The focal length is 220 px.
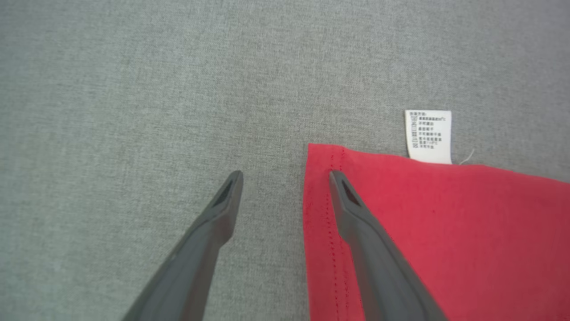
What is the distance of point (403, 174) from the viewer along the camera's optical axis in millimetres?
107

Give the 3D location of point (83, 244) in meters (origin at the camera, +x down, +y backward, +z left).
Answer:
(0.044, -0.106, 0.099)

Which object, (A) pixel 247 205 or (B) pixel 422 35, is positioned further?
(B) pixel 422 35

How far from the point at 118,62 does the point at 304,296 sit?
159mm

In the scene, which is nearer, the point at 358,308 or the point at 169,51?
the point at 358,308

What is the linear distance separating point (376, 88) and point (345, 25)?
4.4 cm

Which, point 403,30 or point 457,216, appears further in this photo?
point 403,30

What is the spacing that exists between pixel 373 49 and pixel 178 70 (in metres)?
0.112

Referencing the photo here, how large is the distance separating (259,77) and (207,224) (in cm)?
8.2

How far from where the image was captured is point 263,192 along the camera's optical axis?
0.109 m

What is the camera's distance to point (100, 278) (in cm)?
10.3

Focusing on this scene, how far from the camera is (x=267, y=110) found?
0.384ft

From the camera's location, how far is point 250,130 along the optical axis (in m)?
0.115

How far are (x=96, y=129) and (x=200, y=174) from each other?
0.063m

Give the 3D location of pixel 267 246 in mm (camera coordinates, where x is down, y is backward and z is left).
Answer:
(44, -105, 7)

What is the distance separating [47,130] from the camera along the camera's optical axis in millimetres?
116

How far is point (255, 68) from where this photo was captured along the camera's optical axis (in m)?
0.122

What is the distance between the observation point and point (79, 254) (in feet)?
0.345

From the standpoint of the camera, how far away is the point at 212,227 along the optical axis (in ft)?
0.241

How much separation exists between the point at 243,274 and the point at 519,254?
136 mm

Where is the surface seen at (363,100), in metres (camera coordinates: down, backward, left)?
(-0.030, -0.119, -0.044)
